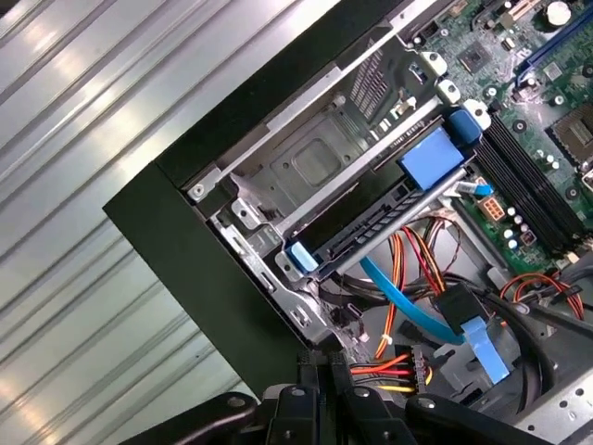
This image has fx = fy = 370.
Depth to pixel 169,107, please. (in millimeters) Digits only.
349
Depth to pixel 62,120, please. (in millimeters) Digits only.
352
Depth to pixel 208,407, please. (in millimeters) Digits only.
96
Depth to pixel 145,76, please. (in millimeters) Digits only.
348
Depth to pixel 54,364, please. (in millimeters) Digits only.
363
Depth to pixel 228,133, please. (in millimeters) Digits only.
173
